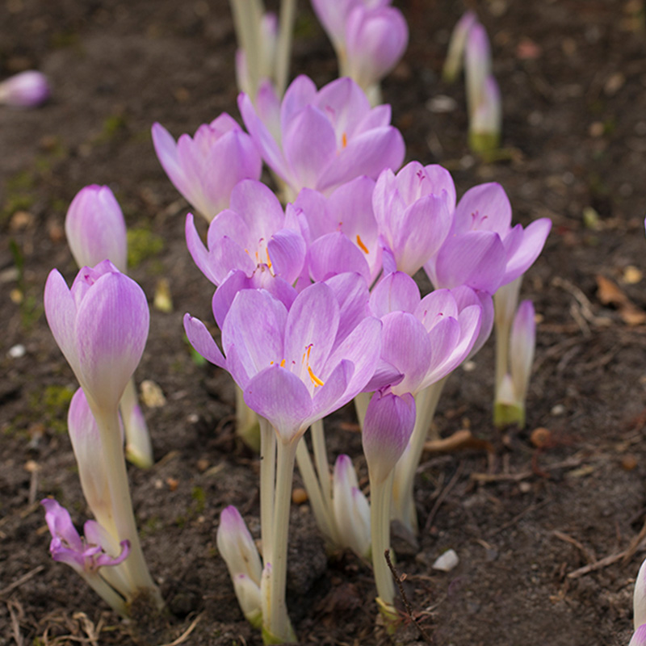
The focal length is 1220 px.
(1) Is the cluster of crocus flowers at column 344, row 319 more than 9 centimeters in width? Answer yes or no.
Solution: Yes.
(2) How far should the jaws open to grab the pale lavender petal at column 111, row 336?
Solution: 2.6 centimeters.
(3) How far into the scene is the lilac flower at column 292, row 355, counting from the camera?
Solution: 45.5 centimeters.
